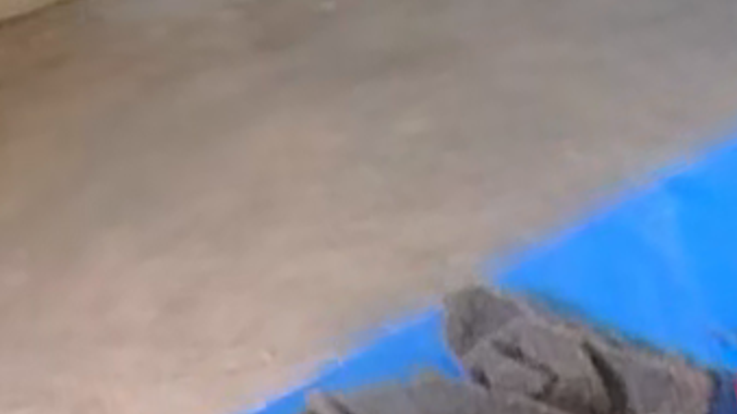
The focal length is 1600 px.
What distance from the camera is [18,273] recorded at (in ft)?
6.327

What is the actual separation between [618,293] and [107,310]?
4.306 ft

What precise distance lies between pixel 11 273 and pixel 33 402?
32.0 centimetres

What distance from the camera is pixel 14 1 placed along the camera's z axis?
9.088ft

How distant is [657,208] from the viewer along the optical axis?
71.5cm

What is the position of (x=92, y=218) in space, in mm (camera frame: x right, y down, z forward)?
(-354, 15, 2029)

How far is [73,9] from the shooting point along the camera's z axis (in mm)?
2559

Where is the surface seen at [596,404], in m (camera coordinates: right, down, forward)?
(0.082, 0.071, 0.580)

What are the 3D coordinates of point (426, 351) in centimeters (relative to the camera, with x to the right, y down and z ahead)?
(2.3, 5.7, 63.3)

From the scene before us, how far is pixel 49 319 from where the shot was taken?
6.188 feet

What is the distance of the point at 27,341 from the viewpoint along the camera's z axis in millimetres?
1721

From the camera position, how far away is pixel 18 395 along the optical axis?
65.41 inches

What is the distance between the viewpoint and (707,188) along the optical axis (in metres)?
0.727

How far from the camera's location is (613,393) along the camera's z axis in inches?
23.01
